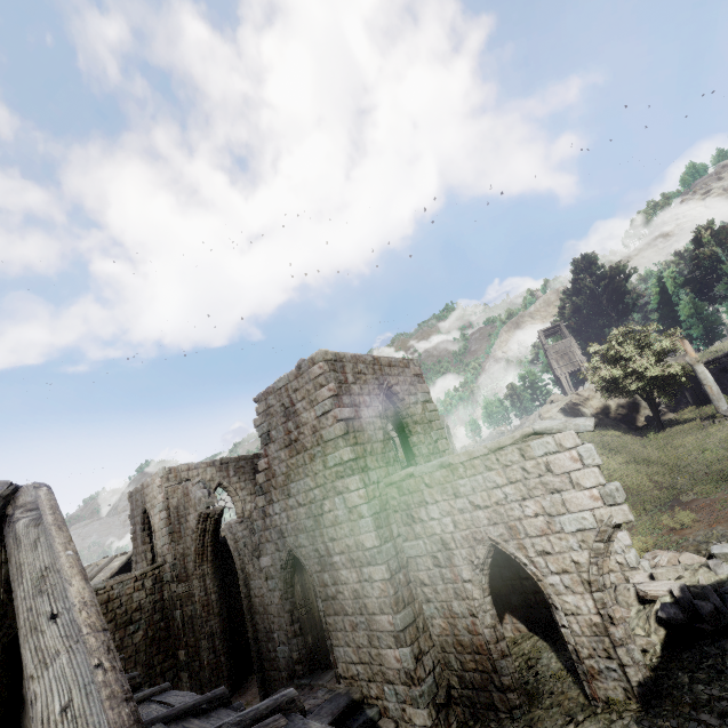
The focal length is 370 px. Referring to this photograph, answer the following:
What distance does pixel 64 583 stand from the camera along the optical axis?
2.78m

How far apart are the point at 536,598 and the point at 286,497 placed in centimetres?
872

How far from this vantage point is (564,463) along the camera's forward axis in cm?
828

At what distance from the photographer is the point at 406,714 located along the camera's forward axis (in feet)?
30.9

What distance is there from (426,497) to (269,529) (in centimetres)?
654

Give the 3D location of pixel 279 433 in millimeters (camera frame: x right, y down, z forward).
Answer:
(-3117, 2608, 13417)

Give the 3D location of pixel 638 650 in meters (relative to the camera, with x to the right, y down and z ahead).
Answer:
(5.56, 5.85, 7.42)

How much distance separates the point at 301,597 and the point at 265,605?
1734 millimetres

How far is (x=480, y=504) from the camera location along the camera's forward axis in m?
9.53

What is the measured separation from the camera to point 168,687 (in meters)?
7.38

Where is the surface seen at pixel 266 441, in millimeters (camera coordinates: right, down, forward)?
(-3670, 2976, 13759)

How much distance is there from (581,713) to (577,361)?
4238 centimetres

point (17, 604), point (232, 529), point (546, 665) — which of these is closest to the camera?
point (17, 604)

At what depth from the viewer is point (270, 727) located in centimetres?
454

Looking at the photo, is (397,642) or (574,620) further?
(397,642)

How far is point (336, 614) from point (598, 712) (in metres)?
6.74

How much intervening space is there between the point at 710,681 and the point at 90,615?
33.9 ft

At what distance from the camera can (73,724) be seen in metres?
1.90

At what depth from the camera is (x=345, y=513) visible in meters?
11.1

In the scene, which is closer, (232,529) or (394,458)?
(394,458)

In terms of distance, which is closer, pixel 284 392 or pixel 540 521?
pixel 540 521

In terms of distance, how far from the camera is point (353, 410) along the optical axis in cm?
1205

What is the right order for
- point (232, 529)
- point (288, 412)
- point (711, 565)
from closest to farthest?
point (711, 565) → point (288, 412) → point (232, 529)
